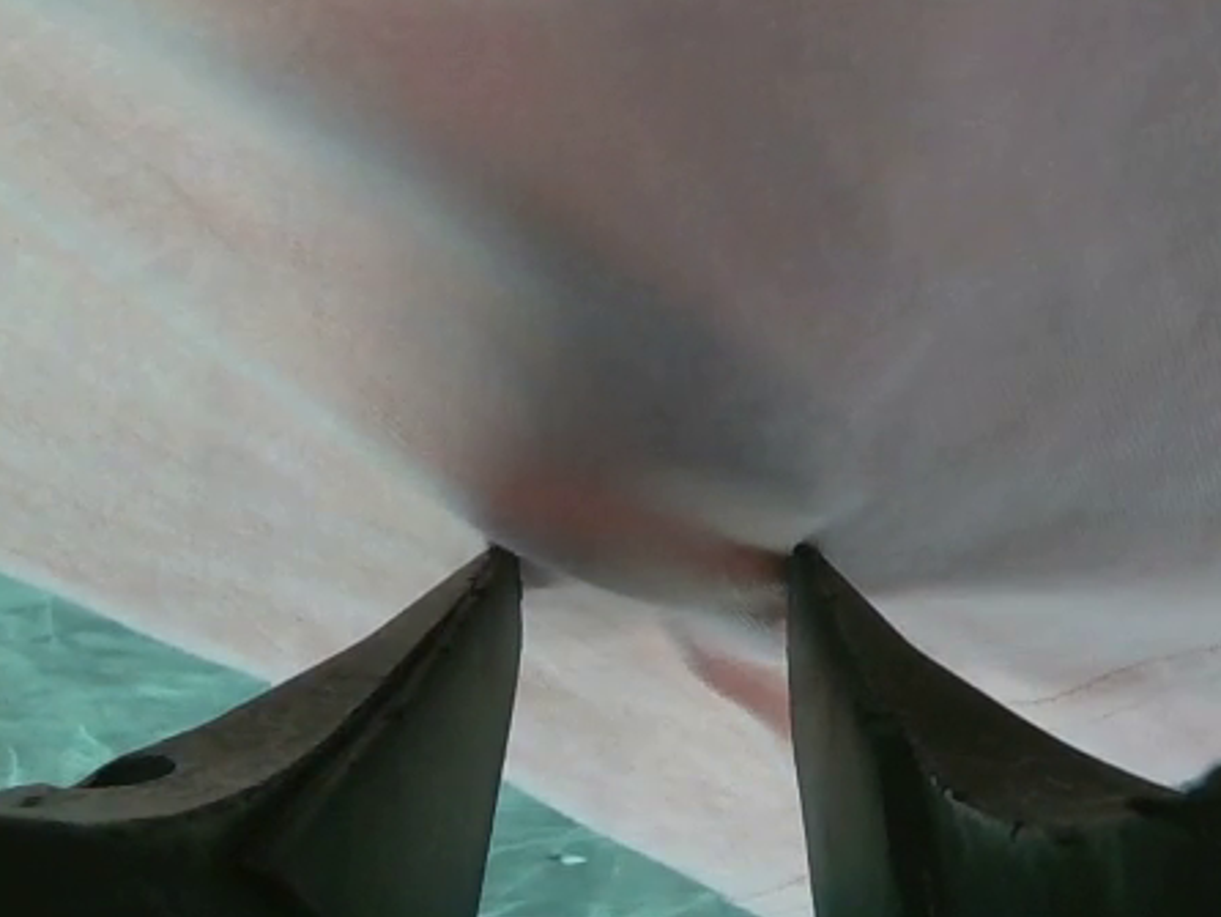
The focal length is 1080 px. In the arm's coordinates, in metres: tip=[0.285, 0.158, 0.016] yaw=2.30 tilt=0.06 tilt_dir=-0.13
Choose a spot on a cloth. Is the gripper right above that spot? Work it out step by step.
Cloth: at (997, 192)
Spot straight below the gripper: (648, 568)
Offset right in the image ≈ 0.034 m
Offset up in the image ≈ 0.065 m
Image right, in the arm's axes = (cos(yaw), sin(yaw)) = (cos(2.30), sin(2.30)) = (-0.666, 0.746)
Image up, in the arm's axes = (-sin(yaw), cos(yaw)) = (-0.746, -0.666)
Move = offset right * image right + offset up * image up = 0.034 * (-0.666, 0.746) + 0.065 * (-0.746, -0.666) = (-0.071, -0.018) m
New position = tip + move = (0.285, 0.158) + (-0.071, -0.018) = (0.214, 0.140) m
Distance to move = sqrt((-0.071)^2 + (-0.018)^2) = 0.073 m
Lined up (within 0.02 m)? 0.073 >= 0.02, so no
